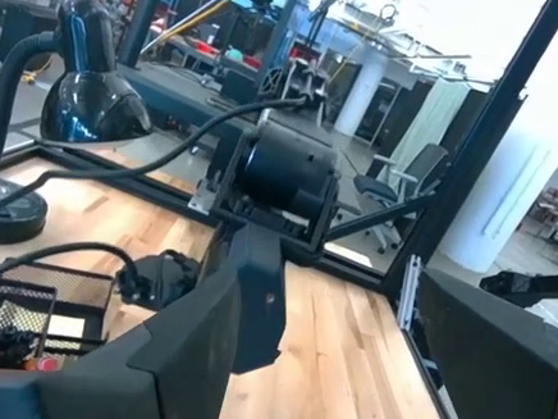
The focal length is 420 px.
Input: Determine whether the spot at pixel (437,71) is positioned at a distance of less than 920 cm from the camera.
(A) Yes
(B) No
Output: (A) Yes
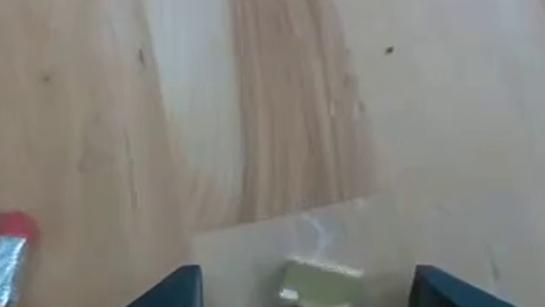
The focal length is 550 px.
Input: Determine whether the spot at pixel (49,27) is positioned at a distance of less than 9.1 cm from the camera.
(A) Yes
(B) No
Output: (B) No
